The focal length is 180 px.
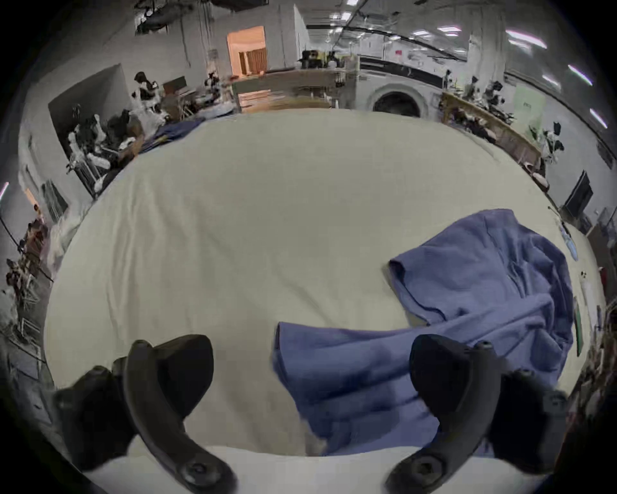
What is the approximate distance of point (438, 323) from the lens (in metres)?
0.143

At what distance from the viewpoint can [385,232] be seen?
0.703ft

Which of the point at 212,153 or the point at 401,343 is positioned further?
the point at 212,153

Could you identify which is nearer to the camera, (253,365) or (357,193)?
(253,365)

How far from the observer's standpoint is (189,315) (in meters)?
0.158

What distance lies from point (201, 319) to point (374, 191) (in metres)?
0.283

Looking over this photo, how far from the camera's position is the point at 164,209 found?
0.257 metres

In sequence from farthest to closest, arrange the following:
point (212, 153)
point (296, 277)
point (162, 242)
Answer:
point (212, 153)
point (162, 242)
point (296, 277)

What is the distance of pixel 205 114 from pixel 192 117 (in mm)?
790

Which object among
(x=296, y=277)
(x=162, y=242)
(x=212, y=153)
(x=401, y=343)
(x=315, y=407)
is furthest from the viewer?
(x=212, y=153)

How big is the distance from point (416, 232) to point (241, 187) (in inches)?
10.72

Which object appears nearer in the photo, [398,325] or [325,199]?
[398,325]

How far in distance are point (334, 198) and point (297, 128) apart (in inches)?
12.93

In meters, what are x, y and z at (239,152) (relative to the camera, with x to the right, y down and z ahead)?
(-0.157, -0.215, 0.359)

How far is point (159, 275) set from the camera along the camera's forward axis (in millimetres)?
184

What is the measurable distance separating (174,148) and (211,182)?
376 mm

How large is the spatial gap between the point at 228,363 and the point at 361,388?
0.117 metres

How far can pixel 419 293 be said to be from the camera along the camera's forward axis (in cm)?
16.2

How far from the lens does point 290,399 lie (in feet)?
0.384

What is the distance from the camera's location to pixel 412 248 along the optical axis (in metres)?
0.200

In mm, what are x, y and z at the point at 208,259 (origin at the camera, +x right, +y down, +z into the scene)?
(-120, 14, 197)

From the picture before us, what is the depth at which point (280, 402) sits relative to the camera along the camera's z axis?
0.116 meters

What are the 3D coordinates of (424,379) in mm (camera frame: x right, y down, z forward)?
(60, 69, 66)
